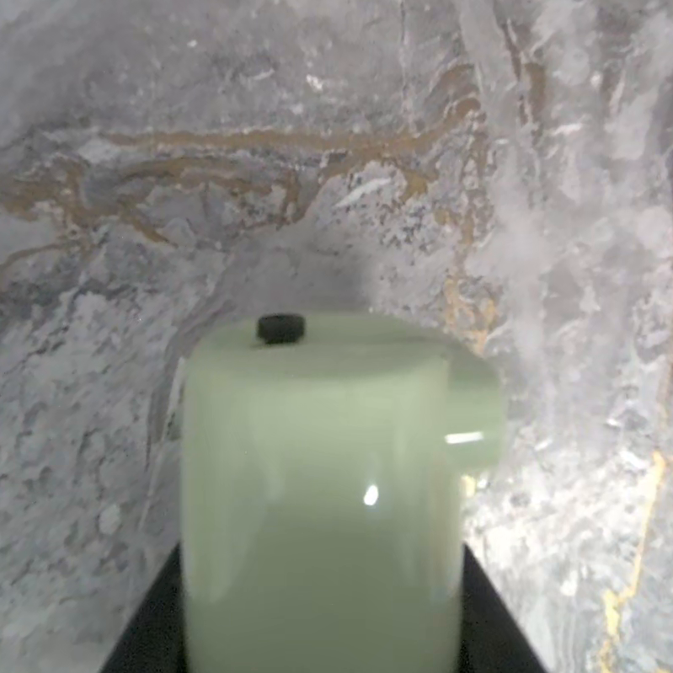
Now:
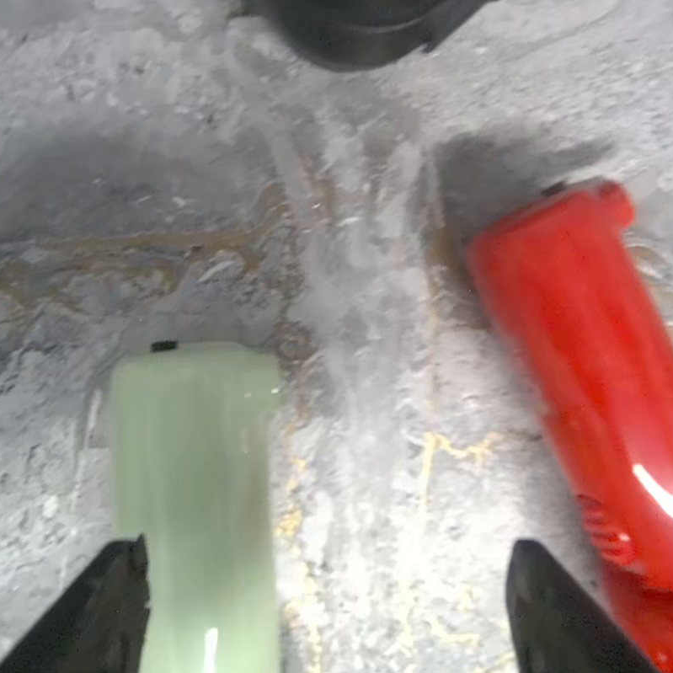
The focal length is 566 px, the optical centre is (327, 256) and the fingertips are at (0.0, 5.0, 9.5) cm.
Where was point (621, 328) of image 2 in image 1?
out of view
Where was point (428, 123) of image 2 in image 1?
out of view
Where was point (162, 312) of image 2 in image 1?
[282, 249]
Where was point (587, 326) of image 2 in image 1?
out of view
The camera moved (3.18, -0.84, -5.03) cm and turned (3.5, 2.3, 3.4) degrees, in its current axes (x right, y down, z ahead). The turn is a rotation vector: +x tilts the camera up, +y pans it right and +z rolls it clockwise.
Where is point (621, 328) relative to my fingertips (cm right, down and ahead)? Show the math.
In image 1: out of view, so can't triangulate
Estimated depth ≈ 13.1 cm
Right of the camera = (x - centre x) · depth / focal length = (621 - 327) · 13.1 / 566 = 6.8 cm
Down from the camera = (y - centre y) · depth / focal length = (328 - 256) · 13.1 / 566 = 1.7 cm
From the fingertips = (right, down, depth) - fingertips = (6.8, 1.7, 13.1) - (0.0, 5.0, 9.5) = (6.8, -3.3, 3.6) cm
Between the fingers? no
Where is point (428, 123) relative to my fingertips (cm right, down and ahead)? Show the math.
In image 1: out of view, so can't triangulate
Estimated depth ≈ 15.8 cm
Right of the camera ≈ 2.8 cm
Down from the camera ≈ -3.5 cm
From the fingertips = (right, down, depth) - fingertips = (2.8, -3.5, 15.8) - (0.0, 5.0, 9.5) = (2.8, -8.5, 6.3) cm
Between the fingers? no
